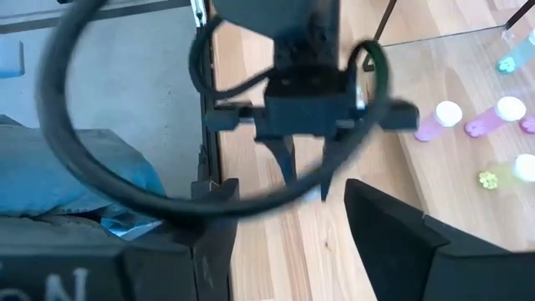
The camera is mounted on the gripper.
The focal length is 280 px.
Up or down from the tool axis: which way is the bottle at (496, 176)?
down
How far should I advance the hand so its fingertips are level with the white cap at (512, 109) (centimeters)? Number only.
19.0
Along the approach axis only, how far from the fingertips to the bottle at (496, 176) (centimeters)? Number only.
20.0
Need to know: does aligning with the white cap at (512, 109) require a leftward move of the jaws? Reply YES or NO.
NO
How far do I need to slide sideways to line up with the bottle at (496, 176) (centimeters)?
26.5 right
